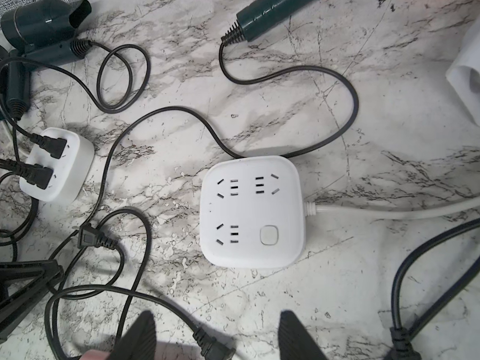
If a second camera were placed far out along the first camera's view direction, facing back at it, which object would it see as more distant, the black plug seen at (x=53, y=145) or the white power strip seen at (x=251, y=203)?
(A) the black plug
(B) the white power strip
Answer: (B)
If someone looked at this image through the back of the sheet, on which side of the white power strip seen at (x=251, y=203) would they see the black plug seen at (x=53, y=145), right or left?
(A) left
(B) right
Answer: (B)
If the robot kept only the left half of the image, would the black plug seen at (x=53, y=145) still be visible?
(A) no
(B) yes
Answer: (B)
